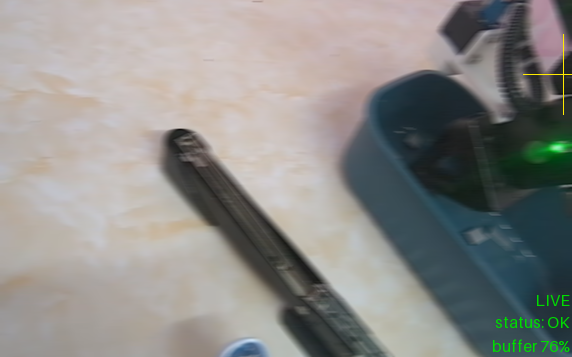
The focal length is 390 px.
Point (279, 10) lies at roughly 458 mm from the camera.
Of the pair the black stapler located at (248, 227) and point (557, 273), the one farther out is point (557, 273).
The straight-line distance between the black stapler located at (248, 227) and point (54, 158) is 135 mm.
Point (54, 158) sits 254 mm from the camera.
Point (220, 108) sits 339 mm from the camera.
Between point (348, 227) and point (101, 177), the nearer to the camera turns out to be point (101, 177).
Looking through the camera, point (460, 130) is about 292 mm away.
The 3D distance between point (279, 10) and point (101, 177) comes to 293 mm.
